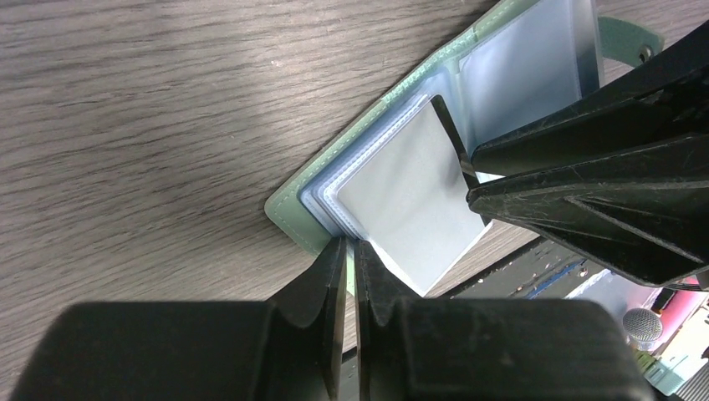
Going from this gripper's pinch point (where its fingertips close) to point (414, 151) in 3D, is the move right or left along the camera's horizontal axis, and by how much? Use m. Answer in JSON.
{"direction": "right", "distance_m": 0.027}

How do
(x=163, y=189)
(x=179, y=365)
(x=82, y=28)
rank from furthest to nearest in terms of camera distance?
(x=163, y=189)
(x=82, y=28)
(x=179, y=365)

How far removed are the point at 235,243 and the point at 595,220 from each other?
0.451 ft

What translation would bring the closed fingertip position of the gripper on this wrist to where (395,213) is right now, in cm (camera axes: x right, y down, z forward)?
(2.0, -1.3, 0.1)

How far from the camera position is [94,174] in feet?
0.31

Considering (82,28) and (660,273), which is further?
(660,273)

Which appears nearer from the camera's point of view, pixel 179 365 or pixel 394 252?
pixel 179 365

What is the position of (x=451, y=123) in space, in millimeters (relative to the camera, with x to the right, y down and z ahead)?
(39, -32, 146)

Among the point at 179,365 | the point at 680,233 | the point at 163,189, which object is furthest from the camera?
the point at 680,233

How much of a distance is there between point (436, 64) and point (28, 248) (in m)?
0.14

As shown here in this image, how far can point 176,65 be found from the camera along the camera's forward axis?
0.304 feet

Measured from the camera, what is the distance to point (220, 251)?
0.12 m

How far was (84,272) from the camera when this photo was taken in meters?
0.10

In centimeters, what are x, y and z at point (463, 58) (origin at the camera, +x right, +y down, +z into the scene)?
(4.1, -5.4, 13.6)

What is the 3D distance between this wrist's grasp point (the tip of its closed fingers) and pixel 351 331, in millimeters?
66

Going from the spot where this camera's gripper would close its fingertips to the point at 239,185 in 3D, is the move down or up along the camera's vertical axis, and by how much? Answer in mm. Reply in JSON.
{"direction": "up", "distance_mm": 24}

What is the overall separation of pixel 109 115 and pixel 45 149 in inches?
0.64

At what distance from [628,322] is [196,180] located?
724 mm

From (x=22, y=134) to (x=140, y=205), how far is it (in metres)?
0.03

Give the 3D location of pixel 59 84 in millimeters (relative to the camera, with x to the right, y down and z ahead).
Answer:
(-68, -27, 82)

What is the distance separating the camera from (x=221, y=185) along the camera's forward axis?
0.376ft

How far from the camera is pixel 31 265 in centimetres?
9.6

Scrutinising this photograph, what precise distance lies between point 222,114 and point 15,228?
0.193 ft

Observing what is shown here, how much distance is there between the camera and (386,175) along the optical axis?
0.14 meters

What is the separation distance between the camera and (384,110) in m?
0.13

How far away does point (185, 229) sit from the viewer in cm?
11.5

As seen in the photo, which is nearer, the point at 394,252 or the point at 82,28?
the point at 82,28
